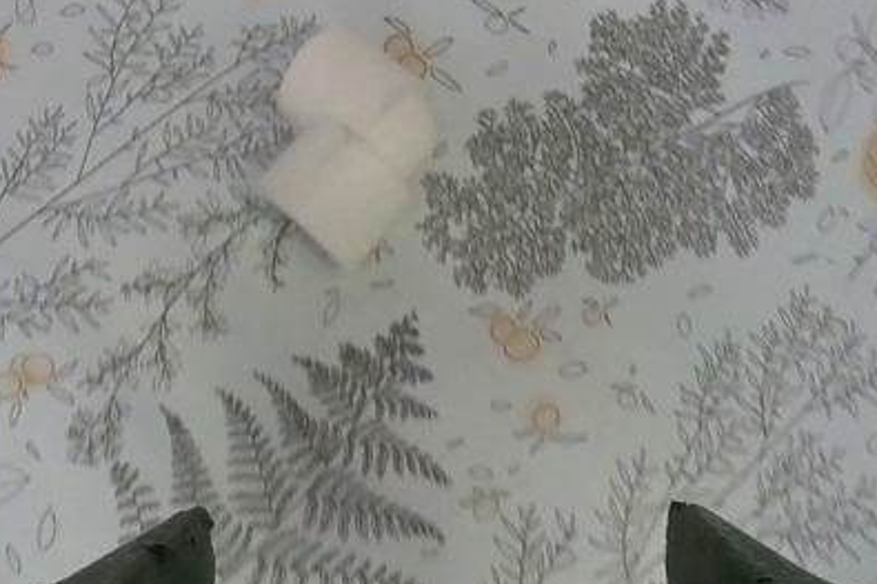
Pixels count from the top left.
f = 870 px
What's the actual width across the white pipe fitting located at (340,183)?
50 millimetres
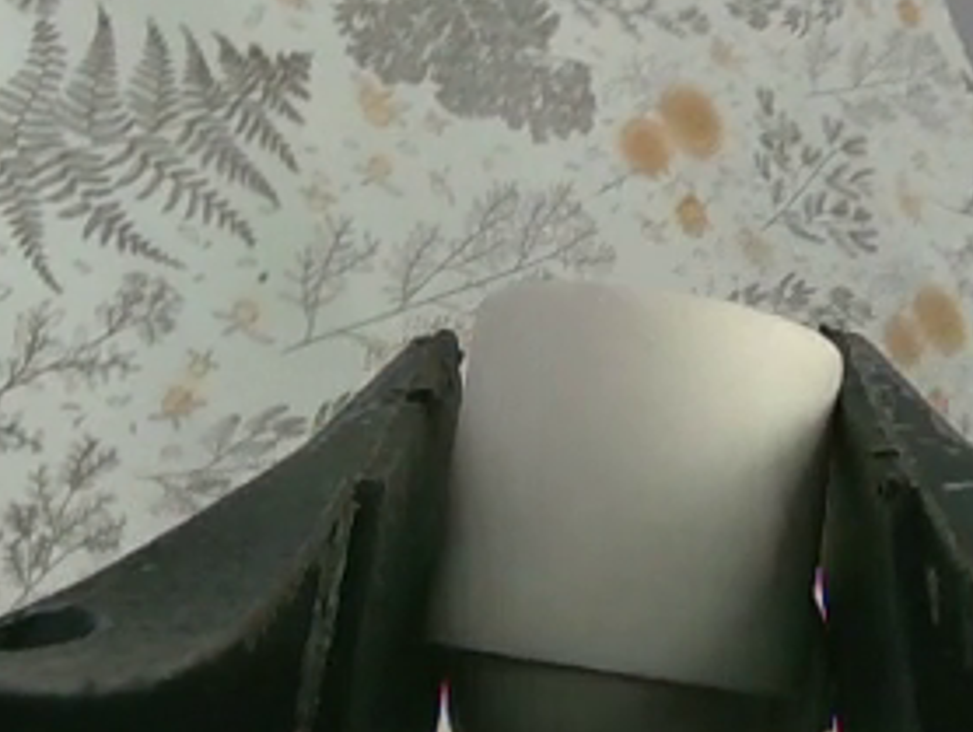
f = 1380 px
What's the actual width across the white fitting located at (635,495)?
34 millimetres
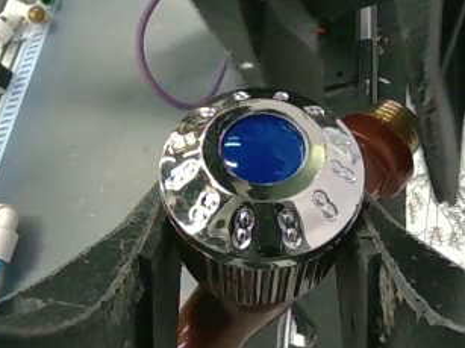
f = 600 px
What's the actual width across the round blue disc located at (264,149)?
17 millimetres
